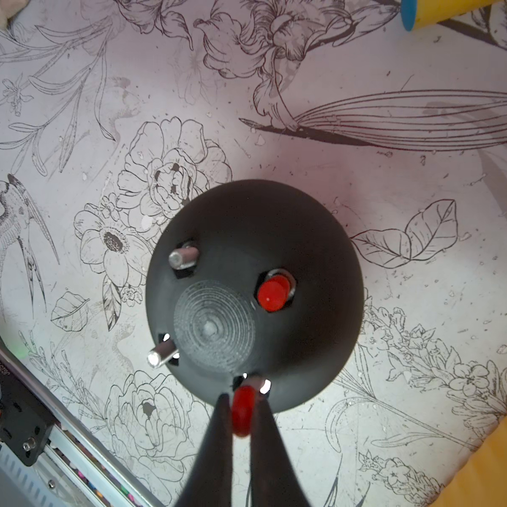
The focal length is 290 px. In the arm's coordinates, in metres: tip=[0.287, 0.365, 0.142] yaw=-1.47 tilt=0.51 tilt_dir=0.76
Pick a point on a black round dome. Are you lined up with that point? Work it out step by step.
Black round dome: at (257, 227)
Going straight down, the gripper lands at: (254, 387)
Error right in the picture ≈ -0.003 m
Error up in the picture ≈ 0.058 m
Picture right, in the arm's axes = (cos(yaw), sin(yaw)) = (cos(-1.47), sin(-1.47)) = (0.101, -0.995)
Picture up, in the arm's axes = (-sin(yaw), cos(yaw)) = (0.995, 0.101)
Move = error right × picture right + error up × picture up = -0.003 × (0.101, -0.995) + 0.058 × (0.995, 0.101) = (0.057, 0.009) m
Goal = tip + move = (0.287, 0.365) + (0.057, 0.009) = (0.344, 0.374) m
Length of the move = √(0.057² + 0.009²) = 0.058 m
Lined up (within 0.02 m)? 0.058 ≥ 0.02, so no
